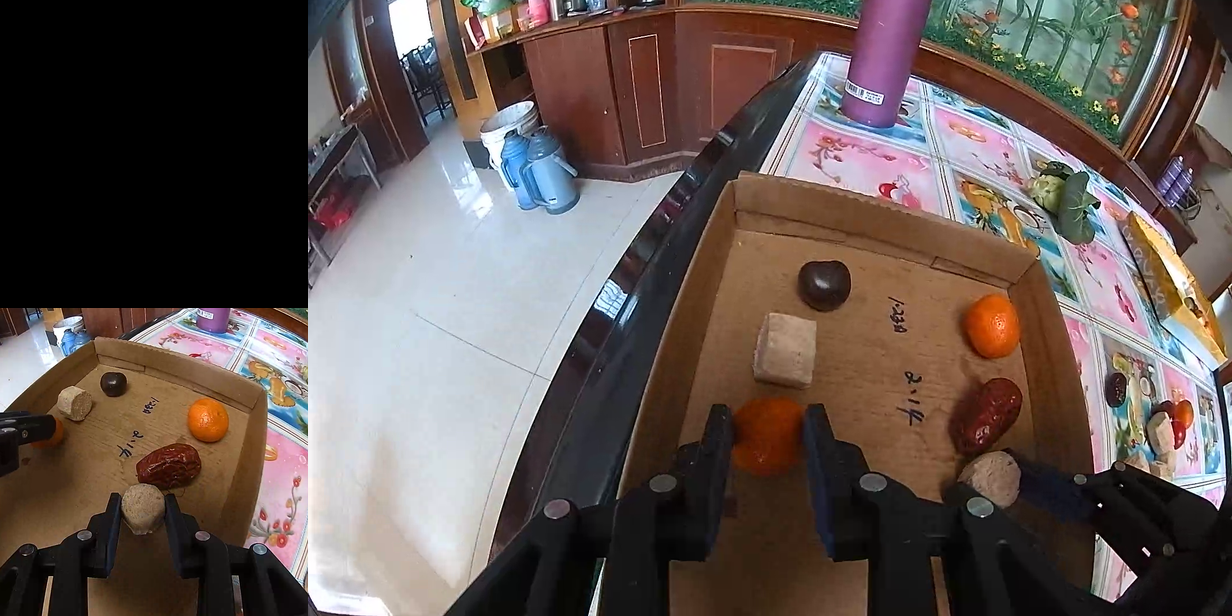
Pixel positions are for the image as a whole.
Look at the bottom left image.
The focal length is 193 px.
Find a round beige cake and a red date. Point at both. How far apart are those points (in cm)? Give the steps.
Round beige cake: pixel (142, 508), depth ≈ 10.7 cm
Red date: pixel (169, 465), depth ≈ 12.2 cm
Difference across the image ≈ 2.9 cm
Depth difference = 12.2 − 10.7 = 1.5 cm
Distance = √(difference across the image² + depth difference²) = √(2.9² + 1.5²) = 3.3 cm
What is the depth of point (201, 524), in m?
0.123
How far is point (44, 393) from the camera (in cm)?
17.9
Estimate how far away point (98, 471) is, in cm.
14.7
